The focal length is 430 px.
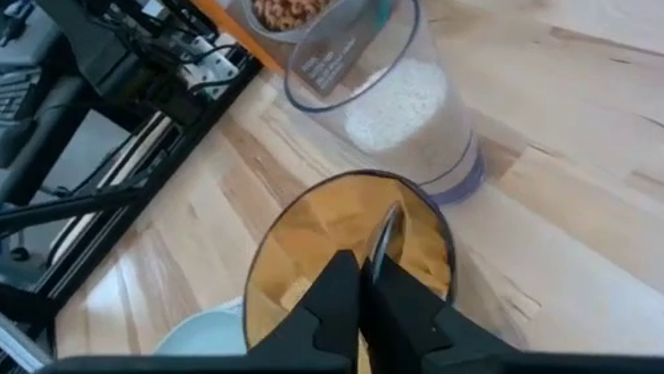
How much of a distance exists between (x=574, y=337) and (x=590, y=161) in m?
0.113

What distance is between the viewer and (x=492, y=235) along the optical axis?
29.4 centimetres

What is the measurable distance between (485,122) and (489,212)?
7.8 centimetres

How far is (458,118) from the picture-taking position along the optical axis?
10.58 inches

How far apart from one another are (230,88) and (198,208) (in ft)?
0.574

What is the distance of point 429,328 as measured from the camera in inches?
2.57

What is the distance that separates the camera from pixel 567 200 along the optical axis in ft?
0.906

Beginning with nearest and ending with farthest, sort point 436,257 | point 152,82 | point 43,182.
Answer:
point 436,257 < point 152,82 < point 43,182

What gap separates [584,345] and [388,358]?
8.41 inches

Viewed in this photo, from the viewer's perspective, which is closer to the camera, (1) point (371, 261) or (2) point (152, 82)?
(1) point (371, 261)

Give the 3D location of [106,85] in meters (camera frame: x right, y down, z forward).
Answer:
(-0.263, -0.118, 0.488)

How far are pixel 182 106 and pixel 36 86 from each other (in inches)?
24.88

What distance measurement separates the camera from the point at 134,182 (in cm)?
58.4

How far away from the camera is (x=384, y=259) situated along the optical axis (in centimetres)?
9.6

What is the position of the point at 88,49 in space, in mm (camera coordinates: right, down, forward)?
(-280, -158, 480)

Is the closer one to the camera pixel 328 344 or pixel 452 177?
pixel 328 344

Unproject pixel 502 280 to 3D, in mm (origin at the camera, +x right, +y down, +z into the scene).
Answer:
(109, 60, 276)

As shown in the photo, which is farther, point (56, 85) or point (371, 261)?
point (56, 85)

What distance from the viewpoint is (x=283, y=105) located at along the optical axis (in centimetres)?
51.2

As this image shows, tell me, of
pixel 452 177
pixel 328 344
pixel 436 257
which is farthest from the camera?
pixel 452 177

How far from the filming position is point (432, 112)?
0.245m

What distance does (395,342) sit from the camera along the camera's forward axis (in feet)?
0.229

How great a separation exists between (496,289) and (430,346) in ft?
0.781
